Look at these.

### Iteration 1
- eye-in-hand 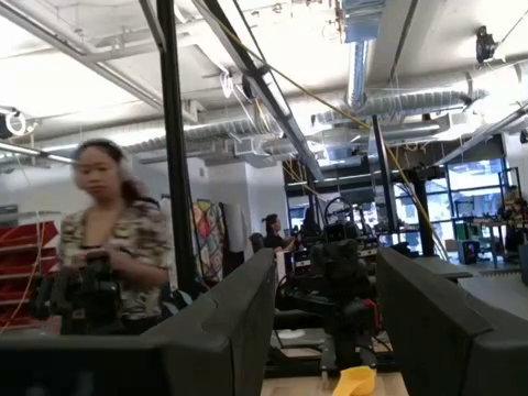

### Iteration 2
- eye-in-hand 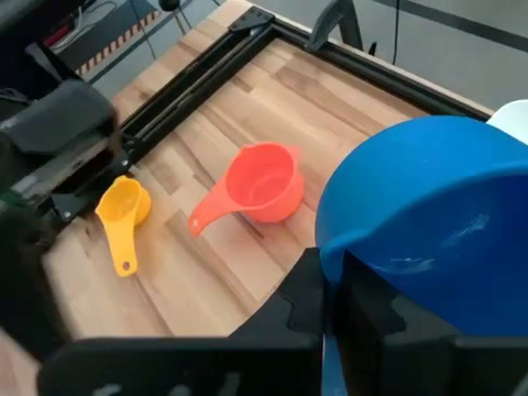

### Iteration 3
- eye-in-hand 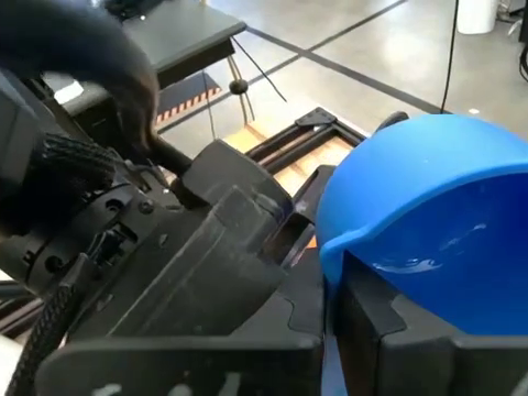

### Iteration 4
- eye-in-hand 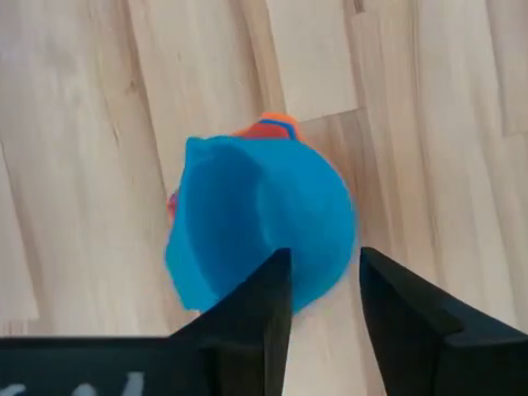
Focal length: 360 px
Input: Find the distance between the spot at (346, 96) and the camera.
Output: About 20 centimeters
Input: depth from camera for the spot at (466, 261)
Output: About 19 centimeters
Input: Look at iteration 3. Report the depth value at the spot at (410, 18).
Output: About 269 centimeters
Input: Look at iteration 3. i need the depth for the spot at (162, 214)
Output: About 15 centimeters
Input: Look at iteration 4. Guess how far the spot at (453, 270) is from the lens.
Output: About 19 centimeters
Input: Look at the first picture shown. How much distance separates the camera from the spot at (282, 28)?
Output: About 314 centimeters
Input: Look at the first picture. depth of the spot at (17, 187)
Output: About 540 centimeters
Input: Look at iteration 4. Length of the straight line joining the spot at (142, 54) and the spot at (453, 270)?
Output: About 24 centimeters
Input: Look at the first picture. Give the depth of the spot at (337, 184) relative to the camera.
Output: About 539 centimeters
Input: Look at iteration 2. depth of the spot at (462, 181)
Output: About 8 centimeters
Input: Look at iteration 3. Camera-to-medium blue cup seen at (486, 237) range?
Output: About 13 centimeters
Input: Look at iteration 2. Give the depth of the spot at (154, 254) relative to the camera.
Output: About 46 centimeters
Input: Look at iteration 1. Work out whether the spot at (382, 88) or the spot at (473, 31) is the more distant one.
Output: The spot at (382, 88)
